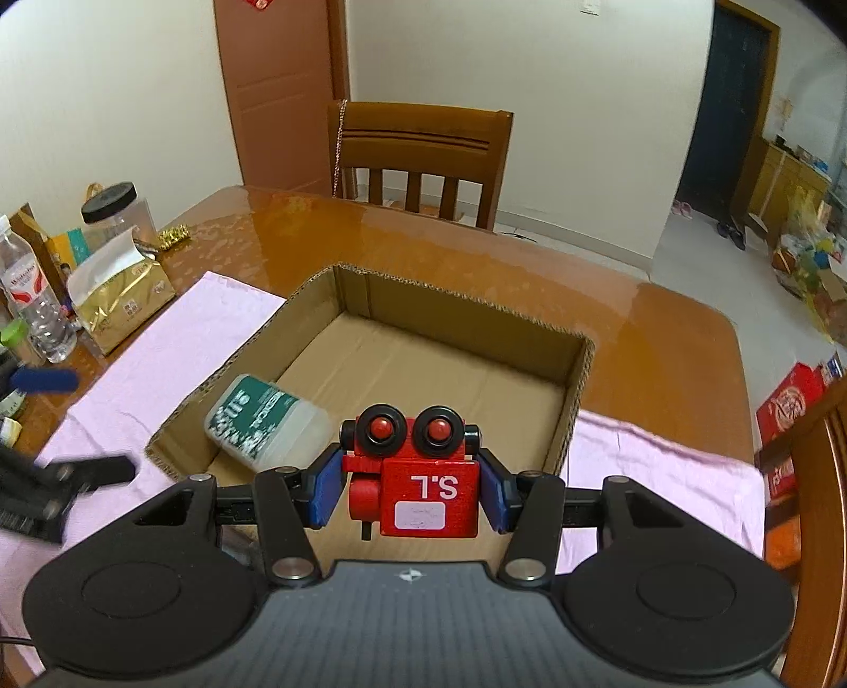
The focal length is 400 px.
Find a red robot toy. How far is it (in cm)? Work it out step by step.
Position in the image: (416, 471)
Opposite edges: (345, 472), (479, 470)
Apparent size = √((479 − 345)² + (472 − 470)²) = 134 px
True size ≈ 4.4 cm
Distance from the camera = focal length × true size / apparent size = 400 × 4.4 / 134 = 13.1 cm
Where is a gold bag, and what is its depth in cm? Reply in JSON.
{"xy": [119, 287], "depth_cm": 38.8}
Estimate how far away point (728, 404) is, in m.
0.336
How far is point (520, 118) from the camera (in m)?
1.582
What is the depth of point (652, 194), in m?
1.536
